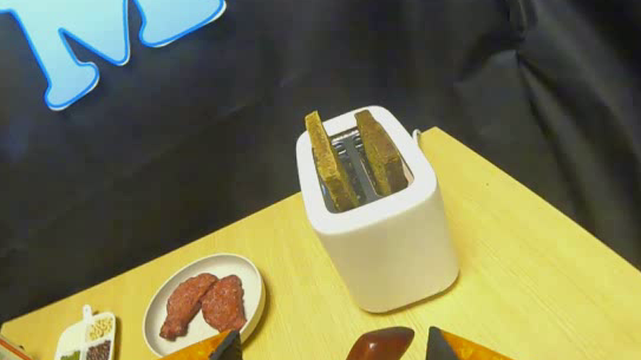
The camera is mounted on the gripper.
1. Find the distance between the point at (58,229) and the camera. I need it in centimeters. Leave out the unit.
66.8
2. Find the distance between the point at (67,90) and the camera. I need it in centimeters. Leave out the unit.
57.0
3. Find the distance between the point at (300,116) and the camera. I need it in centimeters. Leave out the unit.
75.0
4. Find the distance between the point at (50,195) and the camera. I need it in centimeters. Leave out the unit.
63.4
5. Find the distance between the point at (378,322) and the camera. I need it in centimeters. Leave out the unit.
40.7
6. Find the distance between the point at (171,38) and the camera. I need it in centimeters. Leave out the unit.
60.2
